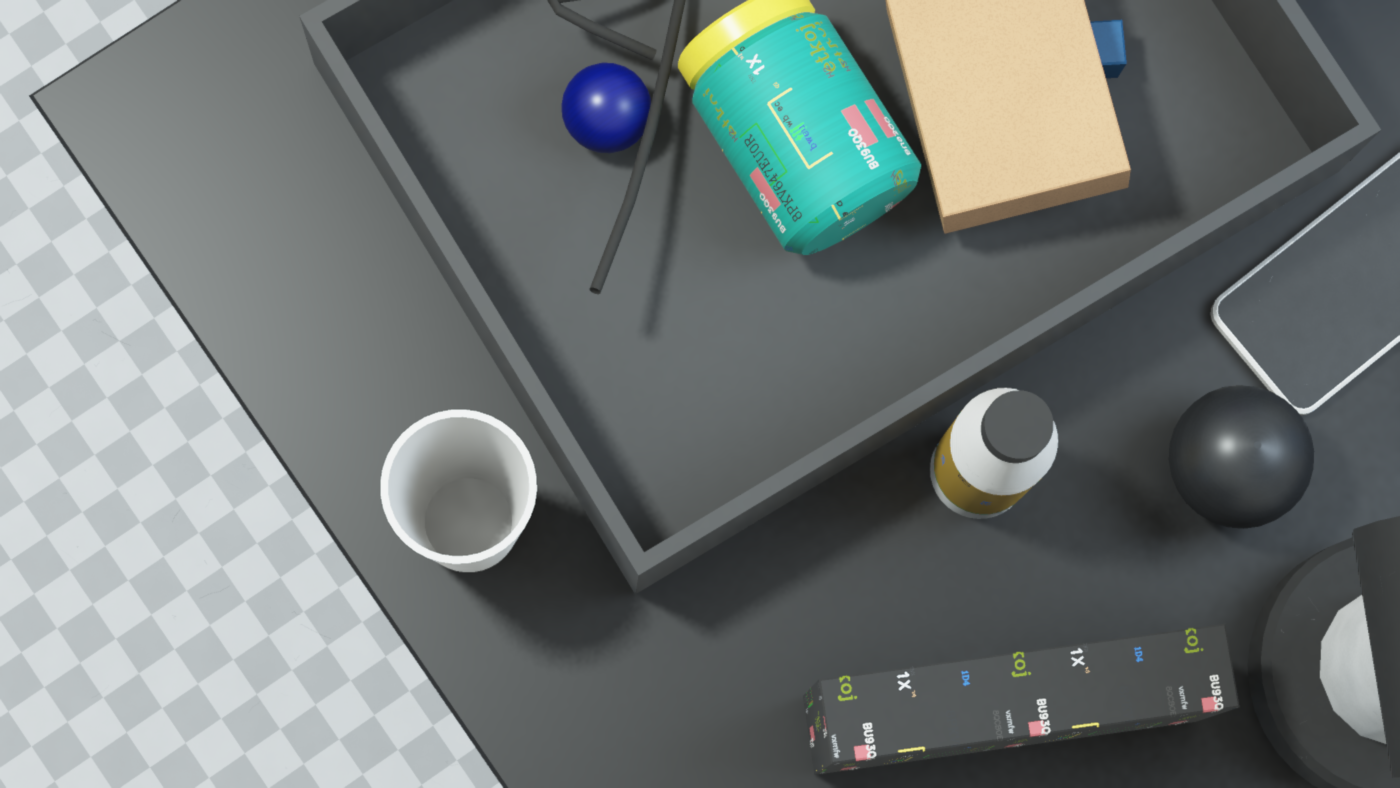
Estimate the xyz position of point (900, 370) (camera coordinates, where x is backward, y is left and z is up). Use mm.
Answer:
(-1377, -95, 11)

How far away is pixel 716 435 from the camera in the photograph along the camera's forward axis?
1368mm

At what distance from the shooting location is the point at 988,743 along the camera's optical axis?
127.0 centimetres

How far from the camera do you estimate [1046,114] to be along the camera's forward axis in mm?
1345

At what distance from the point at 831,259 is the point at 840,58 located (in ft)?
0.34

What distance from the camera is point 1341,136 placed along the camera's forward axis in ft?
4.37

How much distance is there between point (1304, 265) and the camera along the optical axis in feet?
4.56

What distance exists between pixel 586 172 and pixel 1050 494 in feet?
0.89

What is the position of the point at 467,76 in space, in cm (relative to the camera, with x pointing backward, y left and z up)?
(-139.5, 11.2, 15.3)

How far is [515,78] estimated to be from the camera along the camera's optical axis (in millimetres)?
1395

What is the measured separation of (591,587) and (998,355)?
22.0 cm

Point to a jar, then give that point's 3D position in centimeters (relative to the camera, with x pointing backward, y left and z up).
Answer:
(798, 122), at (-132.0, -4.5, 12.4)

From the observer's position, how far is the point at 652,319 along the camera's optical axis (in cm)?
137.7

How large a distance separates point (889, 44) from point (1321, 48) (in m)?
0.21

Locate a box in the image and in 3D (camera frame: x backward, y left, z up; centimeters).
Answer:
(1019, 699), at (-126.0, -13.9, -13.3)

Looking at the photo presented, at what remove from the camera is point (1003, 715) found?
1259 millimetres
